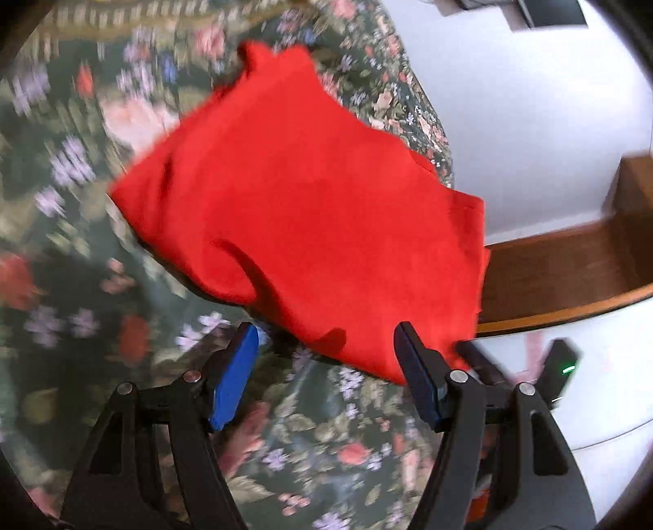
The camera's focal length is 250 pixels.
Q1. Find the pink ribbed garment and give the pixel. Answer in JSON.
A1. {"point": null}

Q2. Where in the image do you see a large red garment, and how far from the camera (in cm)? Answer in JSON.
A2. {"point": [302, 204], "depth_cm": 15}

